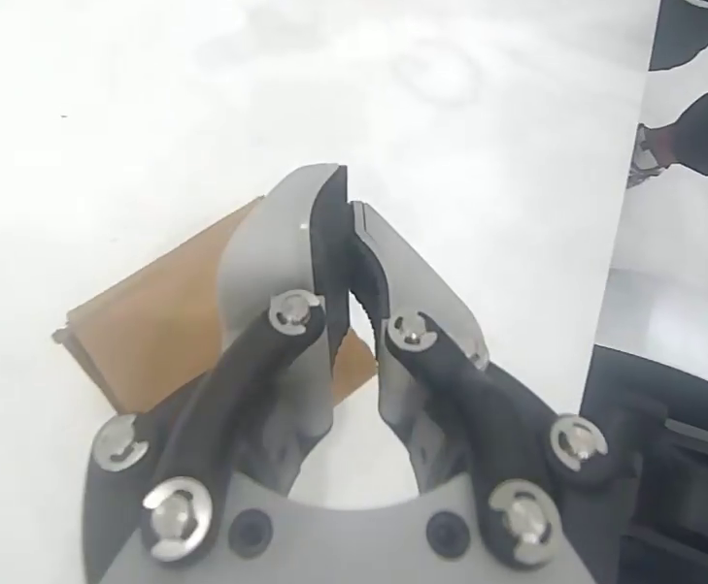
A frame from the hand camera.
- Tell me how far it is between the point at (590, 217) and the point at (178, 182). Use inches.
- Just about 10 inches.
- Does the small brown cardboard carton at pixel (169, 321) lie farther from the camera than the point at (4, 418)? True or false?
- false
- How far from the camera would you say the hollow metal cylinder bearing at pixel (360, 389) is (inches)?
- I can't see the hollow metal cylinder bearing here.
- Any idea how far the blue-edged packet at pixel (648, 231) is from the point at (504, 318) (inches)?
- I can't find the blue-edged packet in this picture.
